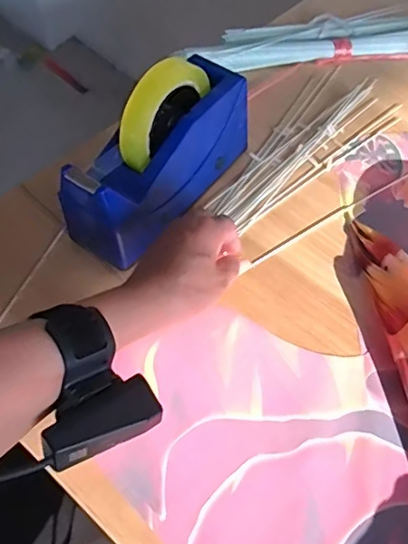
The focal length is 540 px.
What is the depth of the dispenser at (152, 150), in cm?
49.3
